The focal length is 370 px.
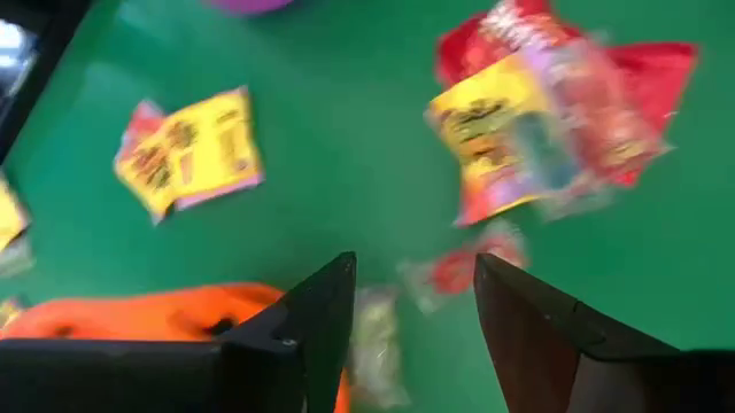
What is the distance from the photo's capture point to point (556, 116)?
0.19m

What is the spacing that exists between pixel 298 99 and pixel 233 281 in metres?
0.15

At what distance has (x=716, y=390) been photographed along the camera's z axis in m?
0.04

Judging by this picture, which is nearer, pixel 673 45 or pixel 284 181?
pixel 673 45

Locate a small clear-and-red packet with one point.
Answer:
(457, 272)

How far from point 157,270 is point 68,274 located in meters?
0.13

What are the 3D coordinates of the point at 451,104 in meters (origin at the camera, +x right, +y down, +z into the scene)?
(0.047, -0.061, 0.216)

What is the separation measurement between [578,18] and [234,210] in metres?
0.26

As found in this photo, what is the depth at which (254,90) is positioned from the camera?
11.15 inches

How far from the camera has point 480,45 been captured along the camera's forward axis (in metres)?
0.21

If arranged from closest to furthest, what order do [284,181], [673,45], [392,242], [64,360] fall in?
1. [64,360]
2. [673,45]
3. [392,242]
4. [284,181]

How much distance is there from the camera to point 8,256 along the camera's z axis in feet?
1.33

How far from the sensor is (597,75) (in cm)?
18.0

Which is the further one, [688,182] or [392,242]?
[392,242]

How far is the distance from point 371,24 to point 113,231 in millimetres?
301

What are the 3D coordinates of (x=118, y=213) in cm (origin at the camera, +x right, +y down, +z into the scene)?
(-23.6, 0.4, 34.5)

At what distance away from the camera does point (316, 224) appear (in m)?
0.26

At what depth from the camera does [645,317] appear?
0.19 metres
